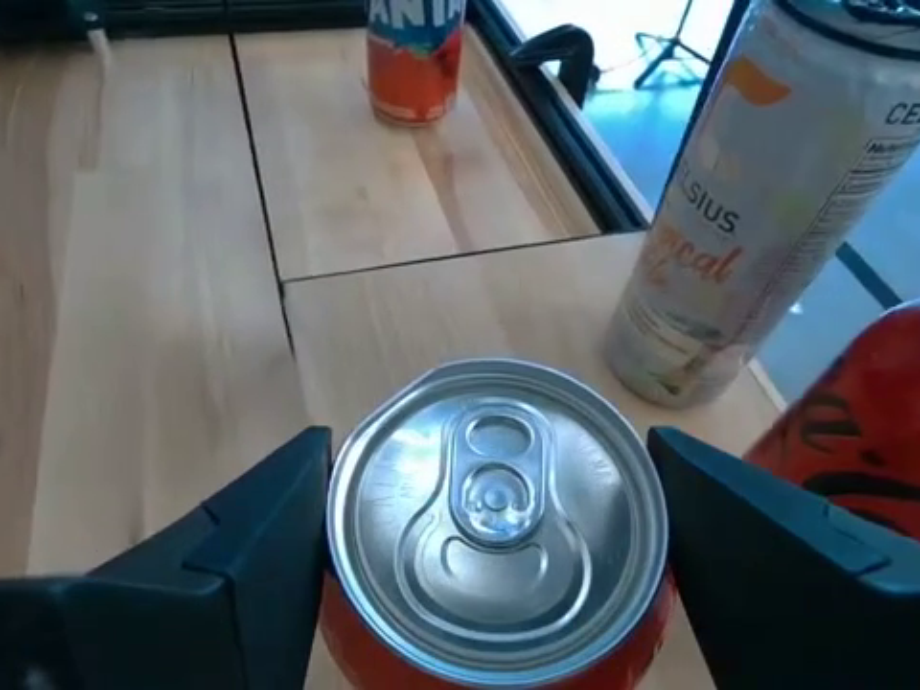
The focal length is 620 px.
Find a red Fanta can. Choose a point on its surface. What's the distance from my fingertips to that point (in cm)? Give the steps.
Where the fingertips would meet: pixel (505, 453), depth ~ 10.9 cm
Red Fanta can: pixel (399, 77), depth ~ 42.3 cm
Ahead = object depth - fingertip depth = 42.3 - 10.9 = 31.4 cm
Right of the fingertips ~ -4.2 cm
Down from the fingertips ~ -20.3 cm
Total distance = sqrt(ahead**2 + right**2 + down**2) = sqrt(31.4**2 + (-4.2)**2 + (-20.3)**2) = 37.6 cm
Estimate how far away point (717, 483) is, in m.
0.08
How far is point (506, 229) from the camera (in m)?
0.40
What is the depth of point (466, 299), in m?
0.29
